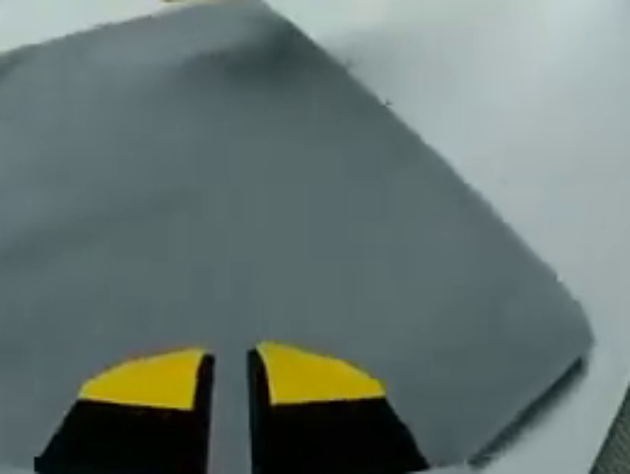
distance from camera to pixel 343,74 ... 343 millimetres
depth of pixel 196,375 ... 100 millimetres
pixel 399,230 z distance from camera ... 262 millimetres
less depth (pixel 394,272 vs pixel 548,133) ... pixel 394,272
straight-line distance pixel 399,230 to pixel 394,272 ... 26 millimetres
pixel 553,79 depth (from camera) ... 386 millimetres
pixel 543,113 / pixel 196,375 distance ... 336 millimetres
